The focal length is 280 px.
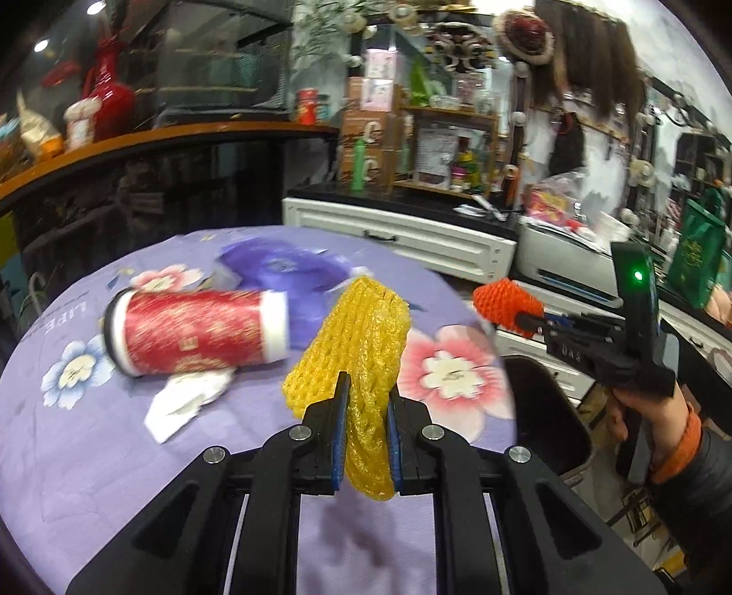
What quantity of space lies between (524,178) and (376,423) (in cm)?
109.0

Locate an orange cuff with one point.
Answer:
[681, 451]

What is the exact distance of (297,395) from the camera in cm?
12.1

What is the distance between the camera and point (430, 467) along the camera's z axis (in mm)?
64

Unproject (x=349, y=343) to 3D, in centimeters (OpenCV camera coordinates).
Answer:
(-0.7, 2.1, 12.5)

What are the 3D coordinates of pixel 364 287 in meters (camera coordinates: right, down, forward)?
(-0.001, -0.005, 0.148)

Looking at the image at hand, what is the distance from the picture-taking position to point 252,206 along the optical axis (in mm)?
1475

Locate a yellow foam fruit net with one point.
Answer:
(362, 330)

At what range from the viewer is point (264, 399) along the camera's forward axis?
21.9 cm

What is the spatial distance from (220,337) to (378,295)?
0.468ft

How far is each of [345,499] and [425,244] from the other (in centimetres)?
74.1

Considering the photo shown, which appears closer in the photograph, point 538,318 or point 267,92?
point 538,318

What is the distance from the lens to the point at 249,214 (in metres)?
1.501

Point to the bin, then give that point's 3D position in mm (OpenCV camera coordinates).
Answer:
(541,404), at (380, 227, 493)

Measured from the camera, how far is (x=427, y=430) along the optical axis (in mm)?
74

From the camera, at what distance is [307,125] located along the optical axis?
93.9 cm

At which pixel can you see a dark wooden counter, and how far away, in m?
(160,137), 0.462 m

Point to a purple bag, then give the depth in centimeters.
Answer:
(284, 270), 27.5 centimeters

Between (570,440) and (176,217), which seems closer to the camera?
(570,440)

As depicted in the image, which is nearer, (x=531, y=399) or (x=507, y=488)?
(x=507, y=488)

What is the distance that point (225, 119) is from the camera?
0.682 meters

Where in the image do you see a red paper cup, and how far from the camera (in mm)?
[196, 330], 198 mm

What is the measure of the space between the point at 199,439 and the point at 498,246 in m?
0.774
